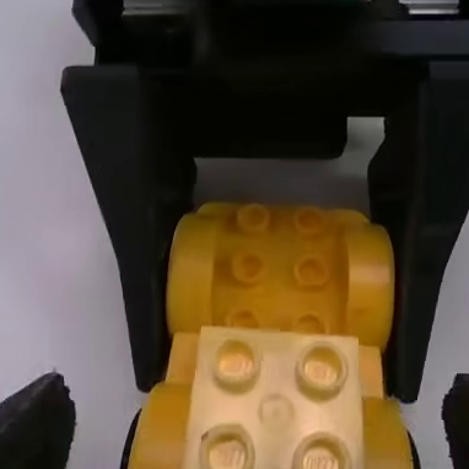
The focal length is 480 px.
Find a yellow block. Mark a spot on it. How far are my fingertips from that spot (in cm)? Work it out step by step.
Where the fingertips would meet: pixel (253, 402), depth ≈ 9.5 cm
Yellow block: pixel (291, 269), depth ≈ 11.2 cm
Ahead = object depth - fingertip depth = 11.2 - 9.5 = 1.7 cm
Right of the fingertips ≈ 0.9 cm
Down from the fingertips ≈ -2.5 cm
Total distance = √(ahead² + right² + down²) = √(1.7² + 0.9² + (-2.5)²) = 3.2 cm
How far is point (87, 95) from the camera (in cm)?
9.9
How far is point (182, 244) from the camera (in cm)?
11.2
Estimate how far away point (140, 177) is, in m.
0.105
